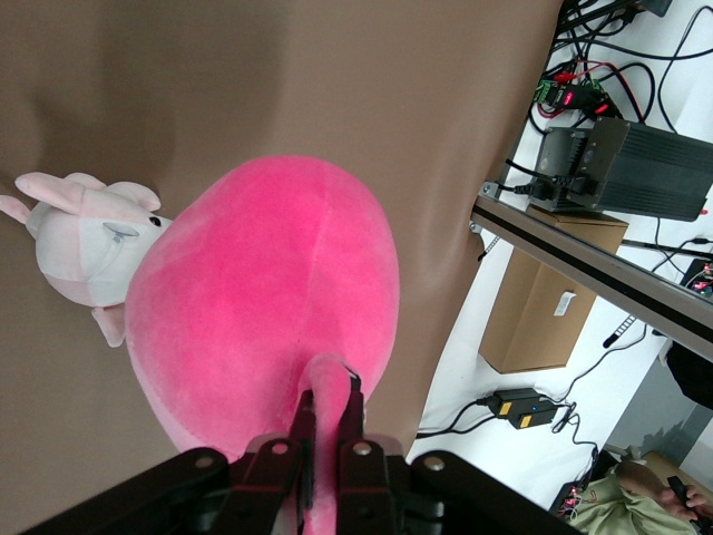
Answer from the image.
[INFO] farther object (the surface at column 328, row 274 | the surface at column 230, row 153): surface at column 230, row 153
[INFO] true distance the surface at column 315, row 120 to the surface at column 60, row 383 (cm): 46.6
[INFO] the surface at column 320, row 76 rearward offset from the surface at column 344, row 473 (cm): 39.5
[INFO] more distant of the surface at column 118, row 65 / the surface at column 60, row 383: surface at column 60, row 383
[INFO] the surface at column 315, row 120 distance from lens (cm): 52.0
